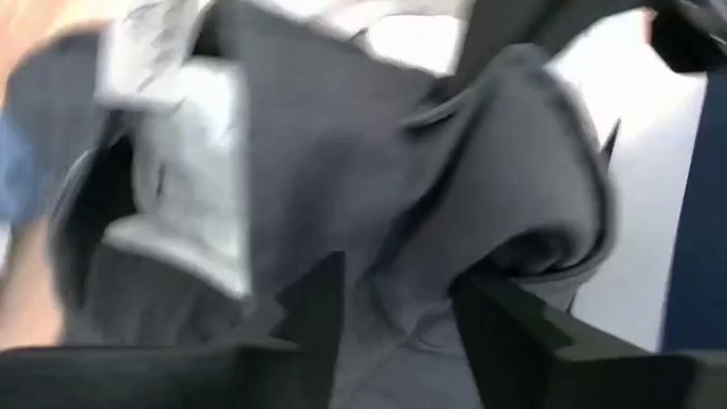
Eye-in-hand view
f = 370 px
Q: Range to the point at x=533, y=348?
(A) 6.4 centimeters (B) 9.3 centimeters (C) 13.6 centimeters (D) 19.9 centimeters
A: A
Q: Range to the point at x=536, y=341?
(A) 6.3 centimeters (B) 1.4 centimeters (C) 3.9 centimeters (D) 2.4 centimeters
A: A
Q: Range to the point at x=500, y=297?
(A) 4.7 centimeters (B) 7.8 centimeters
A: B
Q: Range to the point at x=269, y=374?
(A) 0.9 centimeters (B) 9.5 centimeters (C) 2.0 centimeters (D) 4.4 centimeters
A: D
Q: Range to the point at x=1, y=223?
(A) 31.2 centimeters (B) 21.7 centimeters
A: B
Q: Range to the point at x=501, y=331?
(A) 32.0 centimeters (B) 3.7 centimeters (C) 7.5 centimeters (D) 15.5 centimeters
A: C
